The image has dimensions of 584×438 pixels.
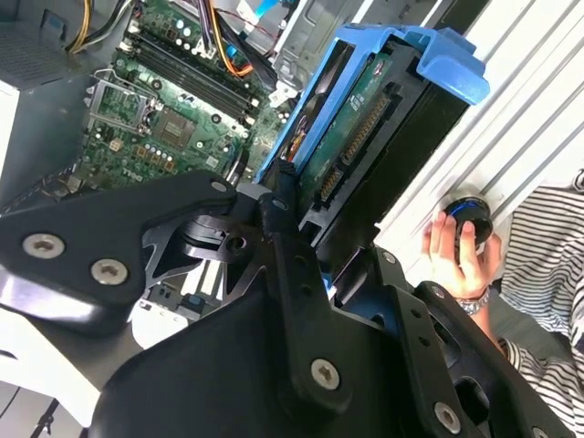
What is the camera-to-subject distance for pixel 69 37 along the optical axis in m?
0.393

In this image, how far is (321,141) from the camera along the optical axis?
145mm

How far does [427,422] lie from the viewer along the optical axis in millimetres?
64

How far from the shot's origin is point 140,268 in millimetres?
71

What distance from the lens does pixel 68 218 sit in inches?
2.88

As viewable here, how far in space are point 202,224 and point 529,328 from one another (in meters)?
1.069

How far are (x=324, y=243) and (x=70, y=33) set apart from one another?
419 mm

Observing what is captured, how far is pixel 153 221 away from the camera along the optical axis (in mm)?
85

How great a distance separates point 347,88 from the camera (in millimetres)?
137

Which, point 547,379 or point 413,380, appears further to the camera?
point 547,379

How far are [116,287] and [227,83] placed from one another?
36.9 cm

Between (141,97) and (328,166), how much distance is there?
35.5cm

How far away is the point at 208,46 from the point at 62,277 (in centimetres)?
35.2

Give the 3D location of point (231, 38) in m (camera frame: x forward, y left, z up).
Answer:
(0.337, 0.055, 0.167)

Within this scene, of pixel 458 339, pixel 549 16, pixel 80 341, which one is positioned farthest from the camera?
pixel 549 16

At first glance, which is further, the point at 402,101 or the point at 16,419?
the point at 16,419

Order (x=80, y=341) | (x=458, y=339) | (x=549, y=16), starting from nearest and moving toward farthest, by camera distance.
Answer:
(x=80, y=341) → (x=458, y=339) → (x=549, y=16)

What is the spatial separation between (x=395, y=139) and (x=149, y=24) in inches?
14.53

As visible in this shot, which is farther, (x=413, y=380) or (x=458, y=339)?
(x=458, y=339)

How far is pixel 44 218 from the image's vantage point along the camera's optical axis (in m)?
0.070

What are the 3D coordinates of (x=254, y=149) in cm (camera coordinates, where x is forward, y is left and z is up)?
(44.5, 4.4, 8.3)

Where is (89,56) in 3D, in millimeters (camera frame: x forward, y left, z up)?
(400, 224, 180)

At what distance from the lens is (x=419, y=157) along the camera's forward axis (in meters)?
0.114
